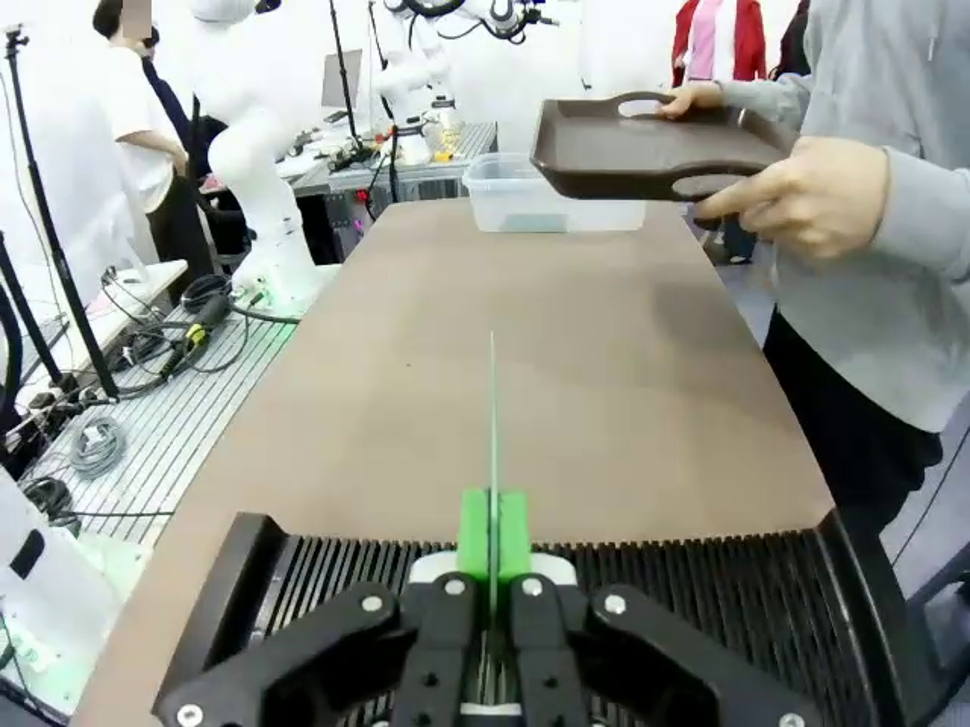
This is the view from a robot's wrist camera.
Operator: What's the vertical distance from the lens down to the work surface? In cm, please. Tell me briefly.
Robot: The camera is at 34.1 cm.
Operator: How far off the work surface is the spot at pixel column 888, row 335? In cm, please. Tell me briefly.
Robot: Its height is 8.2 cm.
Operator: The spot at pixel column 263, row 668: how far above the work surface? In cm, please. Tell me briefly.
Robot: Its height is 25.8 cm.
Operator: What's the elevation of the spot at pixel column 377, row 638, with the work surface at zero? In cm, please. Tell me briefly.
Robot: It's 24.7 cm up.
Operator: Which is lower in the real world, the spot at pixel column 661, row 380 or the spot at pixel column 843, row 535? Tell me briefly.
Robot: The spot at pixel column 661, row 380 is lower.
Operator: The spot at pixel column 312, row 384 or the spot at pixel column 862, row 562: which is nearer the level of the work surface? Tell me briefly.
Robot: It's the spot at pixel column 312, row 384.
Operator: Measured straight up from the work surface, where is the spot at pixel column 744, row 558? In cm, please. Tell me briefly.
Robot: It's 1.7 cm up.
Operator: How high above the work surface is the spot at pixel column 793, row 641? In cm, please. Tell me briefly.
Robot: It's 1.7 cm up.
